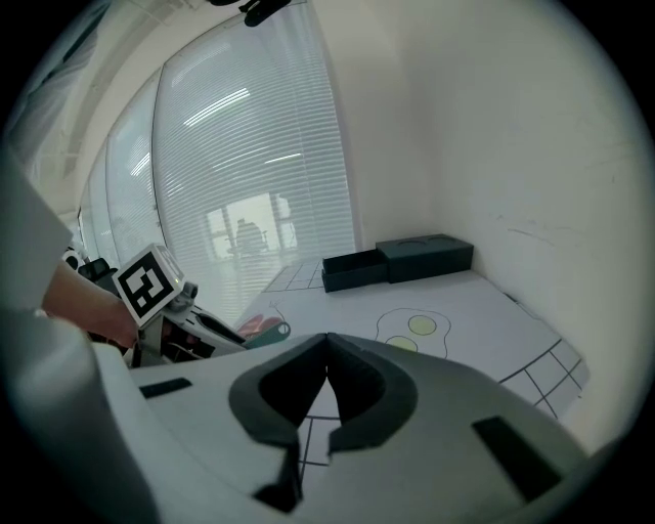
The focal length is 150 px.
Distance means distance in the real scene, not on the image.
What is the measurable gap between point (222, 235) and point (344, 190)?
0.59 meters

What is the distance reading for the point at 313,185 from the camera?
0.56 metres

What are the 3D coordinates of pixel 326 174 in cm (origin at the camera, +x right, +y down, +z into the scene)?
(-0.3, -32.7, 54.1)

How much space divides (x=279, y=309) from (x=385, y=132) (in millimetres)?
658

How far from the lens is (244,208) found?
0.60 meters

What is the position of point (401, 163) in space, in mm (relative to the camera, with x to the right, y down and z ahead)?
(261, -344, 463)

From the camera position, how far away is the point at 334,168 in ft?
1.74

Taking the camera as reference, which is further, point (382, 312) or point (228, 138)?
point (228, 138)

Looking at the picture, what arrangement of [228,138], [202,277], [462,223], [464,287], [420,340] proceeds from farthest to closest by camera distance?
[202,277]
[228,138]
[462,223]
[464,287]
[420,340]

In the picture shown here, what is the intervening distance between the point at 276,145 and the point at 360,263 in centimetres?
55.6

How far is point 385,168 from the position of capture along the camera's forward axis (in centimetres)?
48.0

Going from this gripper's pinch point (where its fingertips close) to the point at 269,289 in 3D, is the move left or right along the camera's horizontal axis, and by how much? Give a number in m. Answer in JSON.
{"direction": "left", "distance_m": 0.171}

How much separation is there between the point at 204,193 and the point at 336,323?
0.80m

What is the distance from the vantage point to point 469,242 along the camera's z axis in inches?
13.03

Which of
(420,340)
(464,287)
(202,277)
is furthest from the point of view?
(202,277)

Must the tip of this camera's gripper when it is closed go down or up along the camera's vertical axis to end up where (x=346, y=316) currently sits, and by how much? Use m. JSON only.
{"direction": "down", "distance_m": 0.055}

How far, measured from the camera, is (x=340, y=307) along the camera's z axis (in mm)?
316

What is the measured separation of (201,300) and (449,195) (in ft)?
4.26

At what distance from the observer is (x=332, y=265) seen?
1.570 ft

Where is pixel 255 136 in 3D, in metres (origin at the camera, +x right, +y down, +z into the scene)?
(-0.298, -0.511, 0.501)

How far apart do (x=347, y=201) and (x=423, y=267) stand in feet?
1.21

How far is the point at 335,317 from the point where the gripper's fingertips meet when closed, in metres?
0.19

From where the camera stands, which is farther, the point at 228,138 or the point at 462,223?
the point at 228,138

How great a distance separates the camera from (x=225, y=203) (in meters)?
0.60

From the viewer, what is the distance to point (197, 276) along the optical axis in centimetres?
73.1

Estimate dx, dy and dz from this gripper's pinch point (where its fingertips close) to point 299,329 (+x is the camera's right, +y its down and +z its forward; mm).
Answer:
(-46, 76, 169)

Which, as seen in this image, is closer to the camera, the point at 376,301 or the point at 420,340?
the point at 420,340
